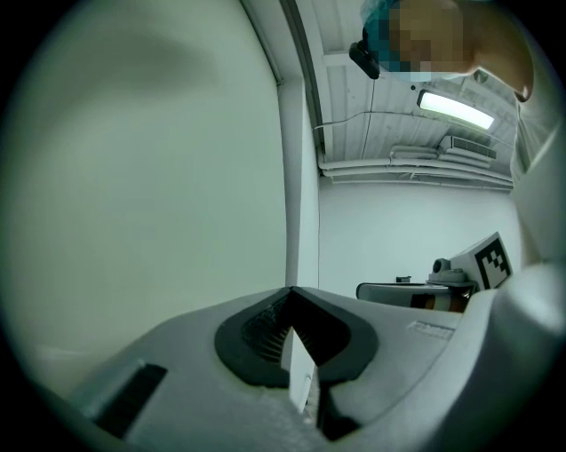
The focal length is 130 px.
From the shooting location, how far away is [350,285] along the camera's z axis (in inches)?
58.33

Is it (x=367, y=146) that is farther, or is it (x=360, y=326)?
(x=367, y=146)

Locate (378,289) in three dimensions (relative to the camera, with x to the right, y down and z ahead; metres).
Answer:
(0.106, 0.070, 0.121)

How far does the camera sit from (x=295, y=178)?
17.28 inches

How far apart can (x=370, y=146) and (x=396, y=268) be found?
1.68 m

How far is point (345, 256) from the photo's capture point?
5.217 ft

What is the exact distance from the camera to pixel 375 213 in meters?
1.61

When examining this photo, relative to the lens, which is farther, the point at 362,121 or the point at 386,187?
the point at 386,187

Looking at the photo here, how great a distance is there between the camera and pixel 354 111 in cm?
109.9

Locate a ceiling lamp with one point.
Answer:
(457, 109)

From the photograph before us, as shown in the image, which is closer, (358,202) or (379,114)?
(379,114)

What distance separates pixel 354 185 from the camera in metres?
1.79

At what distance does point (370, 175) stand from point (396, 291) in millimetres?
2097

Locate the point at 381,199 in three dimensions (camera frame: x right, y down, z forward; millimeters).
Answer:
(1394, -377, 1621)

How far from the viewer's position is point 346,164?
1452 millimetres

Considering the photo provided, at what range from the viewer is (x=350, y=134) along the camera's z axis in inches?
55.11

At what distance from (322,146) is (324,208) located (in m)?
0.85

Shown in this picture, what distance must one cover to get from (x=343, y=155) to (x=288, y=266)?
2.02m
